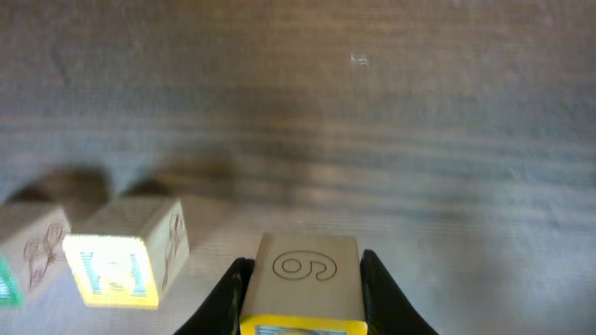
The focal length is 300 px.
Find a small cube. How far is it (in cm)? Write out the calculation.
Pixel: (33, 221)
Edges: (34, 203), (34, 296)
Size in pixels = 296 - 203 = 93 px
Real size ≈ 4.0 cm
Distance = focal length * real size / size in pixels = 300 * 4.0 / 93 = 12.9 cm
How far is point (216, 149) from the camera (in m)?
0.12
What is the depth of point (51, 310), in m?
0.16
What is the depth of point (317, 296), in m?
0.07
